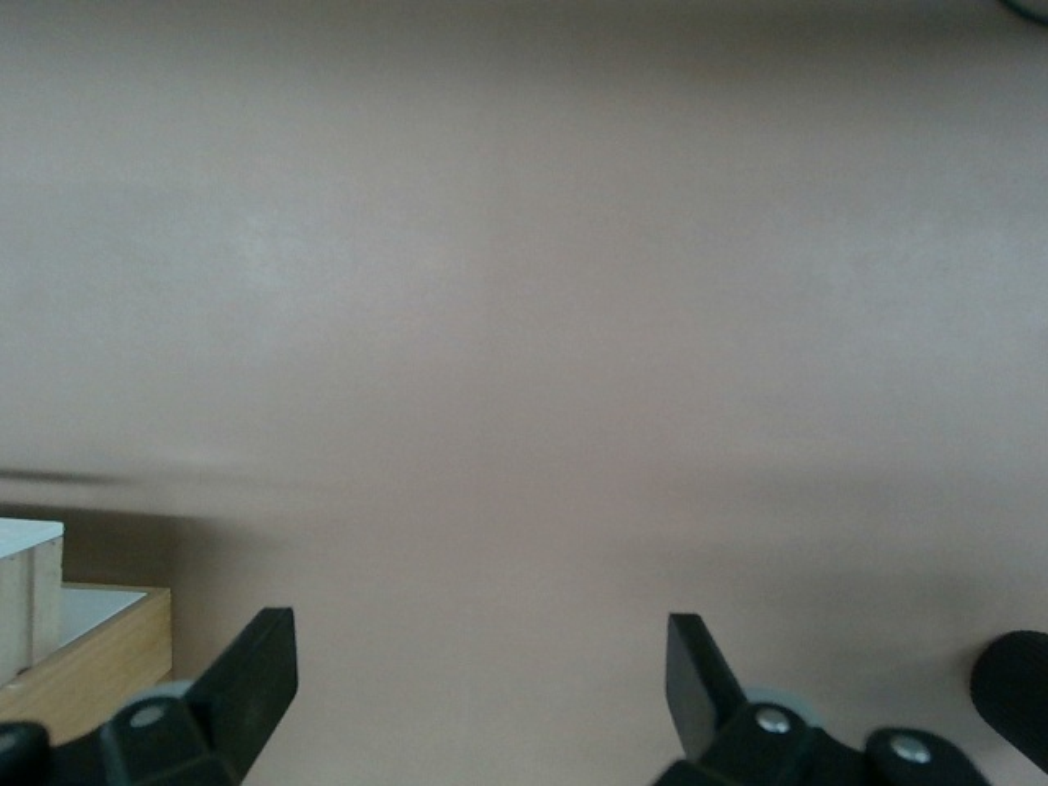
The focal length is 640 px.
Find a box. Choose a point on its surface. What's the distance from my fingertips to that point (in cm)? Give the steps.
Where the fingertips would meet: at (486, 626), depth ~ 16.4 cm
Box: at (30, 544), depth ~ 41.2 cm
Ahead = object depth - fingertip depth = 41.2 - 16.4 = 24.8 cm
Right of the fingertips ~ -31.6 cm
Down from the fingertips ~ 3.8 cm
Distance = sqrt(ahead**2 + right**2 + down**2) = sqrt(24.8**2 + (-31.6)**2 + 3.8**2) = 40.3 cm
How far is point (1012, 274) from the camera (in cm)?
51.9
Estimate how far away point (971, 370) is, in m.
0.53
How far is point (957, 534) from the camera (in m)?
0.54
